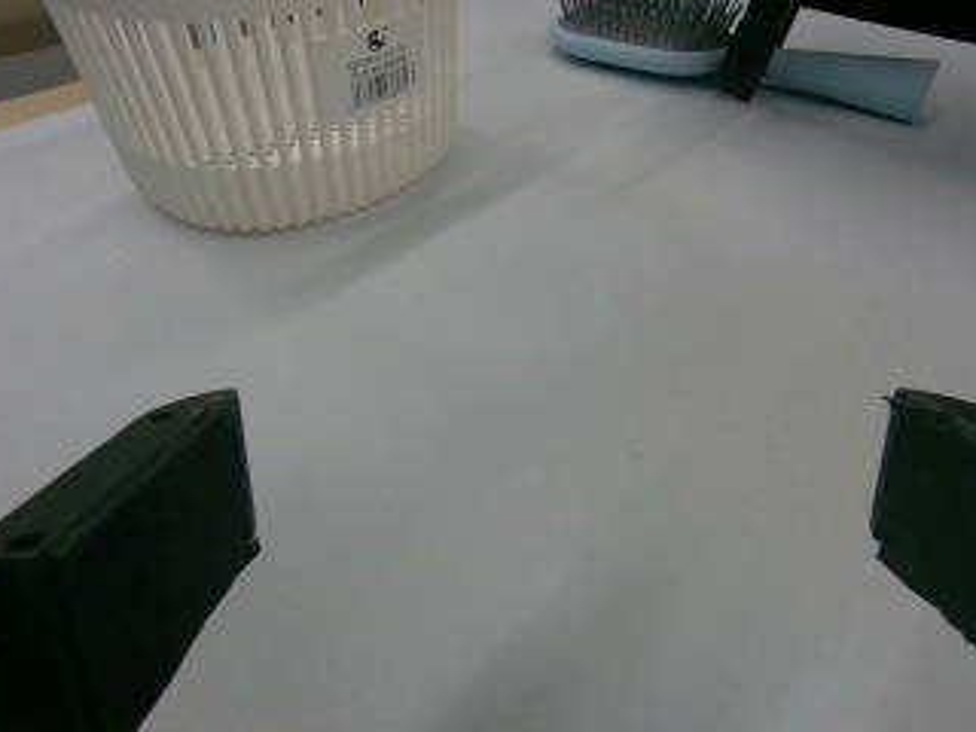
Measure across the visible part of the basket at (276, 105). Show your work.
Real size ≈ 13.6 cm
Edge pixels: (102, 115), (452, 115)
Size in pixels = 452 − 102 = 350 px
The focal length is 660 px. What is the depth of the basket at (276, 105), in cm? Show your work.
Distance from the camera = focal length × real size / size in pixels = 660 × 13.6 / 350 = 25.6 cm
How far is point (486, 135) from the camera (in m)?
0.343
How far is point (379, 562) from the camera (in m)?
0.167
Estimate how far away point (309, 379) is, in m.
0.213
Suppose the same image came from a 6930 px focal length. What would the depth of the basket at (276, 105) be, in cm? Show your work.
Distance from the camera = focal length × real size / size in pixels = 6930 × 13.6 / 350 = 269.3 cm
